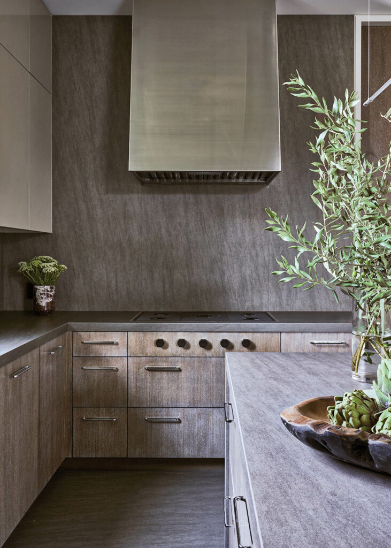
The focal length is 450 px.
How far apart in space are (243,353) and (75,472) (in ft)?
4.94

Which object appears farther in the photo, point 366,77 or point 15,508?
point 366,77

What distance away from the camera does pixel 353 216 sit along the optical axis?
3.05 feet

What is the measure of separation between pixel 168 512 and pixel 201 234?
170cm

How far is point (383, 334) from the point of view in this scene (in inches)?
42.3

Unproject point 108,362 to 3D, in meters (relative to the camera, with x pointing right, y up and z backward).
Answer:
(-0.49, -0.50, -2.53)

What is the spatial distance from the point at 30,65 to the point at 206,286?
1.72 metres

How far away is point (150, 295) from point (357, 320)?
1.98 meters

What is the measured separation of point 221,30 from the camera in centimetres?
263

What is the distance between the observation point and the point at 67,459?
103 inches

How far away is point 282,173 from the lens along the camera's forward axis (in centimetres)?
306

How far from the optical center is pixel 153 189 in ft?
10.0

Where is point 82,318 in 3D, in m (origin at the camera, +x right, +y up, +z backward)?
(-0.67, -0.26, -2.65)

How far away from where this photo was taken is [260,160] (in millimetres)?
2621

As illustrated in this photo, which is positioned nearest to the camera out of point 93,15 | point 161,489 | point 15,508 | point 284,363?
point 284,363

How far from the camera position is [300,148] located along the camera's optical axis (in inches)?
120

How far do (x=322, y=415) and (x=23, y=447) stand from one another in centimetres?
148

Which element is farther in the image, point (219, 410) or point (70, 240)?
point (70, 240)

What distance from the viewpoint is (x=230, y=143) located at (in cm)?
262

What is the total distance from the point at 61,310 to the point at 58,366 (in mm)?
756

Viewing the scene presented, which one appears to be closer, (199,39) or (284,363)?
(284,363)

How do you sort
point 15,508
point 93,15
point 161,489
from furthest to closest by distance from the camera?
point 93,15 > point 161,489 > point 15,508

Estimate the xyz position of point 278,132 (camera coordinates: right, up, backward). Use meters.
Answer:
(0.49, 0.84, -2.64)
